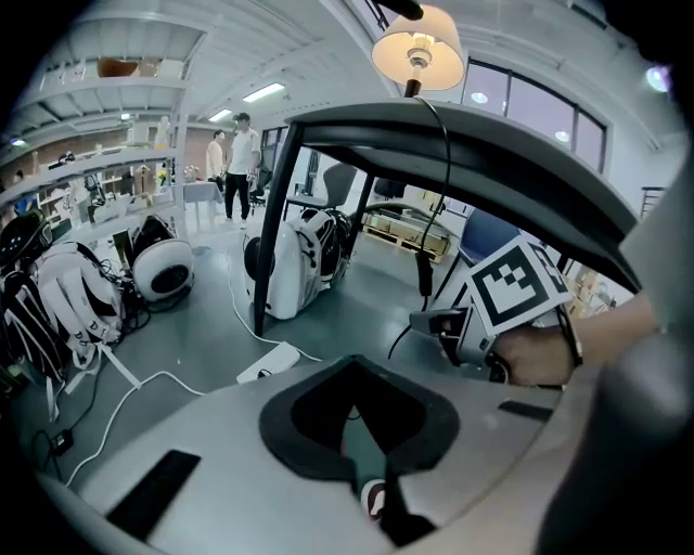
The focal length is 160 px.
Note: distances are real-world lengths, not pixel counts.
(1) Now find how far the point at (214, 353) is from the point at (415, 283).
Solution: 137 cm
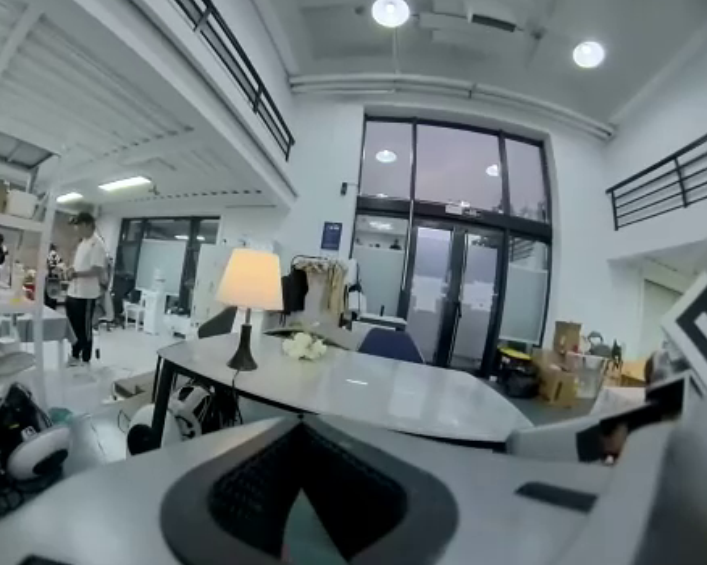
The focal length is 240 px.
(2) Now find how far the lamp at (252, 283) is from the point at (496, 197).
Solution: 470 cm
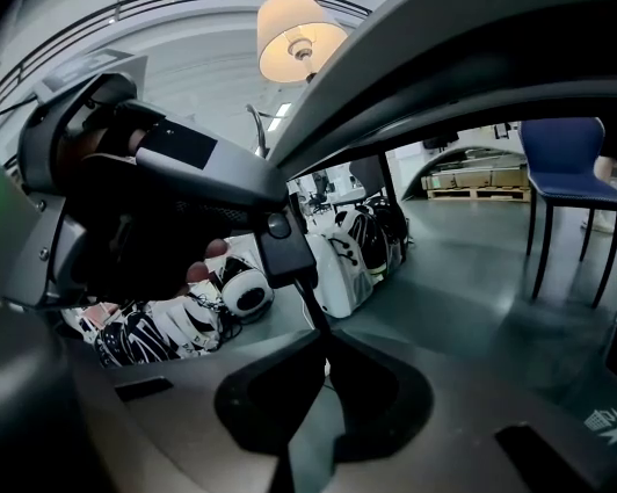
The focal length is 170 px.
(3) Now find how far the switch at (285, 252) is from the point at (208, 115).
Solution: 393 cm
